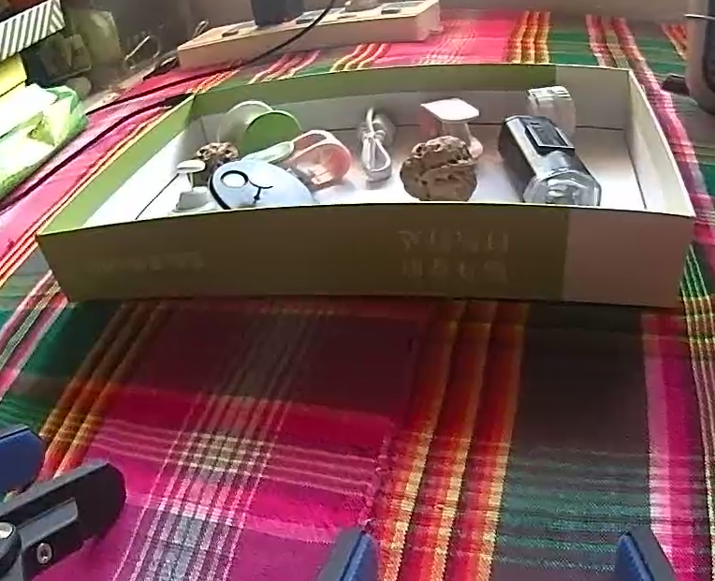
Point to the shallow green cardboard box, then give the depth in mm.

x=309, y=263, 190 mm

